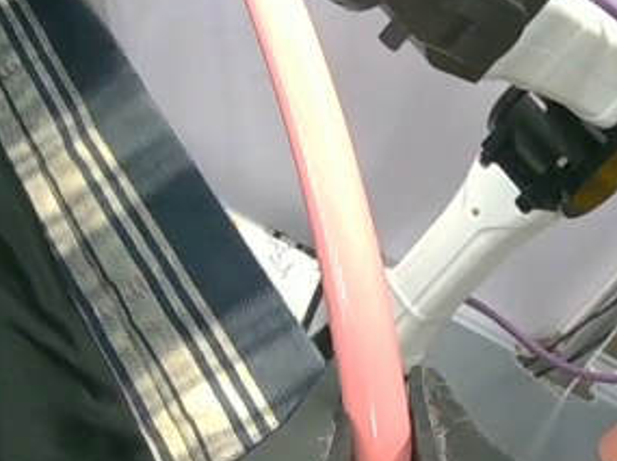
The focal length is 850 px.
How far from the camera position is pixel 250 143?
977mm

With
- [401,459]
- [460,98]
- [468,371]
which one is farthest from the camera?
[468,371]

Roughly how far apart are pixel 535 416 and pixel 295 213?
1.202 ft

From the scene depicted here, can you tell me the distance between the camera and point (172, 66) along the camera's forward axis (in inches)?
37.17

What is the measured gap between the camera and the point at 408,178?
95.6cm

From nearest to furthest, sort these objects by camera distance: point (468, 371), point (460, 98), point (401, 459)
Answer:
point (401, 459) → point (460, 98) → point (468, 371)

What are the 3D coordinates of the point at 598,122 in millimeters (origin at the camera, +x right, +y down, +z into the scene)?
(182, -68, 520)

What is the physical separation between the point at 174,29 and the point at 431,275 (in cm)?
44.2

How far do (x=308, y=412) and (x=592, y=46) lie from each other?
15.34 inches

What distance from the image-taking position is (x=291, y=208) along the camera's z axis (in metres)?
1.01

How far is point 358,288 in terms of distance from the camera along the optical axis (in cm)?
11.4

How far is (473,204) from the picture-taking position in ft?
1.98

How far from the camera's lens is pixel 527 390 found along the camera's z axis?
96.6 centimetres

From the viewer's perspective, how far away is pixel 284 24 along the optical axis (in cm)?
12.3

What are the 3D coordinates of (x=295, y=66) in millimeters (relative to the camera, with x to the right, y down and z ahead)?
(-2, -23, 122)

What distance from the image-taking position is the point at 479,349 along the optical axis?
0.99 meters

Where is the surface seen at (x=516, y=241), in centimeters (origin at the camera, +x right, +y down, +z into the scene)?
(15.0, 0.8, 60.2)

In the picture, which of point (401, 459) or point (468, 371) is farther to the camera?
point (468, 371)

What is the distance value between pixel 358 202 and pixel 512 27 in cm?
26.8

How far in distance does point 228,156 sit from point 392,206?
197 millimetres

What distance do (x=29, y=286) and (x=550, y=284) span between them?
33.16 inches

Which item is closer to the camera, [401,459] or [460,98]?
[401,459]
